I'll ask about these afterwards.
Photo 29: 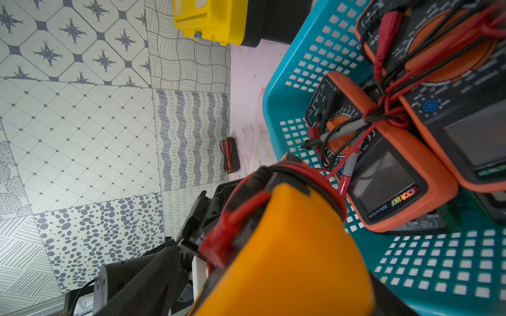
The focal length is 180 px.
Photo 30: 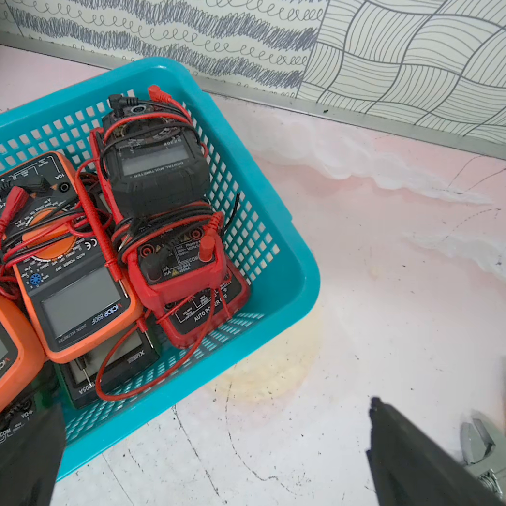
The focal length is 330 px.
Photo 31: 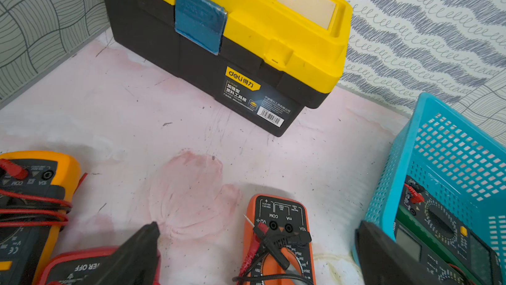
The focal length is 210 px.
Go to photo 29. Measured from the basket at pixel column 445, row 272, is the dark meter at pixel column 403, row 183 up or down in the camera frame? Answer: Up
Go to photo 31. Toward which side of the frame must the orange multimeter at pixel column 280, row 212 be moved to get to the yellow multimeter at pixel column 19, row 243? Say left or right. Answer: Left
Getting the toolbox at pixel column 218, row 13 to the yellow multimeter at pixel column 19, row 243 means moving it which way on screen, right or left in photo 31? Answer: Left
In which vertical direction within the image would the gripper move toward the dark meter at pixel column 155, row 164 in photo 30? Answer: Up
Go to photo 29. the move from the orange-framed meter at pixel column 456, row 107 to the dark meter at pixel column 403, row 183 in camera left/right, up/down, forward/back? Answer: Left by 1.9cm, down by 5.3cm, forward by 2.1cm
